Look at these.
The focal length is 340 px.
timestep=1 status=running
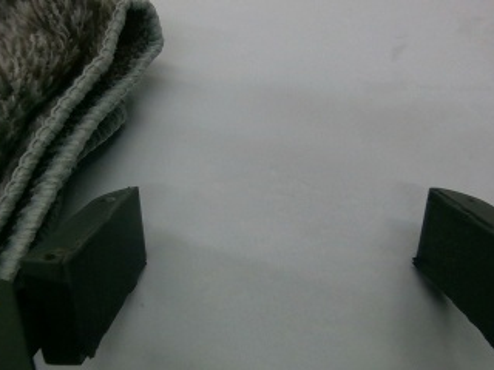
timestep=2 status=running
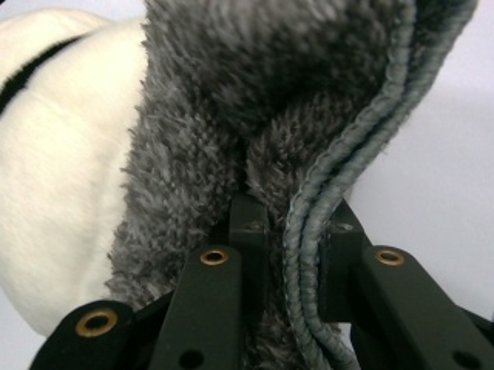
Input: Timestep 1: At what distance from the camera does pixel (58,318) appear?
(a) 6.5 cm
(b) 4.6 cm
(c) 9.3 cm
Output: a
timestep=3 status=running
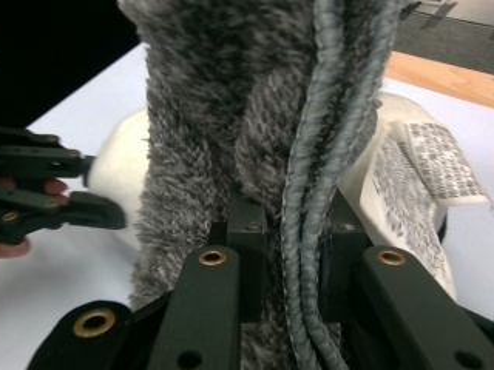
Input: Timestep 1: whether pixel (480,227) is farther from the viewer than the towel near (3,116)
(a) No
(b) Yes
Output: a
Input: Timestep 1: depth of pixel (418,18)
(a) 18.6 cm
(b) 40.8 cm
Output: a
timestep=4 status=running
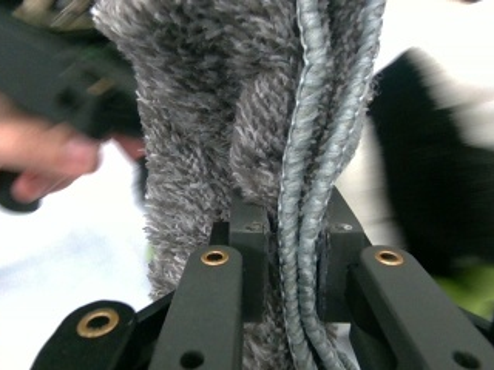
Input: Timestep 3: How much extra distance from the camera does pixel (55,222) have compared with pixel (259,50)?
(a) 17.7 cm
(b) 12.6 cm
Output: b
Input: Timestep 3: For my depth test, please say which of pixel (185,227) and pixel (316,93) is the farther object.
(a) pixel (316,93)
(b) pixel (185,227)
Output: b
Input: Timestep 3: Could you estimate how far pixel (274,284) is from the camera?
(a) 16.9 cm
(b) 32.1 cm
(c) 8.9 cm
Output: c
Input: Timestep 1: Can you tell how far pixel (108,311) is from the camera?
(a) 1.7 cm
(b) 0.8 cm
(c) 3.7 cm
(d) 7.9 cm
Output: d
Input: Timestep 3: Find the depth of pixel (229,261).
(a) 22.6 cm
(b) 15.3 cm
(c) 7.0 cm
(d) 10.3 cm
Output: c
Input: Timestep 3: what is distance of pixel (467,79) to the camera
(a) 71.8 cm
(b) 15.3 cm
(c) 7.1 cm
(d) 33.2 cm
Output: d
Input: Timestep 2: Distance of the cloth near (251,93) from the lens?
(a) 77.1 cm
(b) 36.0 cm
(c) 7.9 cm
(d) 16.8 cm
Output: c
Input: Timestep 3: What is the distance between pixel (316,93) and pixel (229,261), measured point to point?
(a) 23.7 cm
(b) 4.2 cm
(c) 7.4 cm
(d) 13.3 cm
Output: b
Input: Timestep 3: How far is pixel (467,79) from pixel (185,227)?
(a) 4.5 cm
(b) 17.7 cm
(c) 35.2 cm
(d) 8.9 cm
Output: c
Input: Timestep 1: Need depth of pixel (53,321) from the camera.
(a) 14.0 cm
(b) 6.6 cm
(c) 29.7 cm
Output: b
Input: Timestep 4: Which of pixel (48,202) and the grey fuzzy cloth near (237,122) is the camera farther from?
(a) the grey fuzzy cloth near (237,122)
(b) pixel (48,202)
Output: b
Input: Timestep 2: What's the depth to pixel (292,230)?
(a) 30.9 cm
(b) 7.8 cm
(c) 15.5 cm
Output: b
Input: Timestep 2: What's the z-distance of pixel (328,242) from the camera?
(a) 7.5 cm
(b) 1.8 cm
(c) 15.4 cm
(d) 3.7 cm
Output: a
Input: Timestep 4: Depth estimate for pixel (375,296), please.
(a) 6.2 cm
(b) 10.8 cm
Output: a
